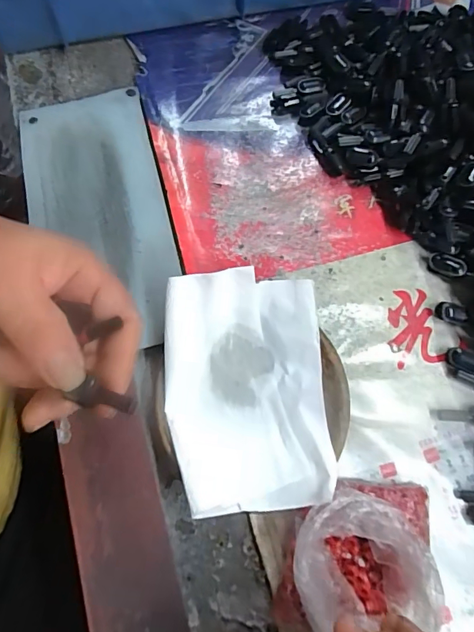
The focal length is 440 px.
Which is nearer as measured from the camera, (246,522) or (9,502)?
(246,522)

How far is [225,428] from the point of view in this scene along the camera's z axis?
0.914ft

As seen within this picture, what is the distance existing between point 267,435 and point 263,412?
13mm

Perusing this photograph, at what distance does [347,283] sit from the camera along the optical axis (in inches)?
12.26

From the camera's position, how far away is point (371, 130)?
1.024ft

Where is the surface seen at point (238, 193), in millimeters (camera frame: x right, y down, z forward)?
(1, -94, 317)

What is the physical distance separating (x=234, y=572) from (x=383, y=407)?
12.5 cm

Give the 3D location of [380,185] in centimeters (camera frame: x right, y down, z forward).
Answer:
(10.6, -10.0, 32.0)

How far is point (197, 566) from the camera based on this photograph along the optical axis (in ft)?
0.913

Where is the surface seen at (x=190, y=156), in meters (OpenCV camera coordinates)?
(-0.035, -0.124, 0.318)

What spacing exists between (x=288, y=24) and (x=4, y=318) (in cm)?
32.7

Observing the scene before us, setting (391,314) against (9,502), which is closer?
(391,314)

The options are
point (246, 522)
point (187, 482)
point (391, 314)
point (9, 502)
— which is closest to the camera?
point (187, 482)

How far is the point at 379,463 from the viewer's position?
0.294m

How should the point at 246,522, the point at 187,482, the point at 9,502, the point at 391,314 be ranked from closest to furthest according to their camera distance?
the point at 187,482 → the point at 246,522 → the point at 391,314 → the point at 9,502

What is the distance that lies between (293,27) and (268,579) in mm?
390

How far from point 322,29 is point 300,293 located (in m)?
0.238

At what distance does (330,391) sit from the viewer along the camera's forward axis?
0.285 metres

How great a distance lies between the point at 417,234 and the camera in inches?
12.45

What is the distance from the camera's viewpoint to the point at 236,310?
0.284 m

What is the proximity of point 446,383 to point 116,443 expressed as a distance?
0.209 metres

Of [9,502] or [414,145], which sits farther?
[9,502]

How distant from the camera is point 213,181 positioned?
317 millimetres
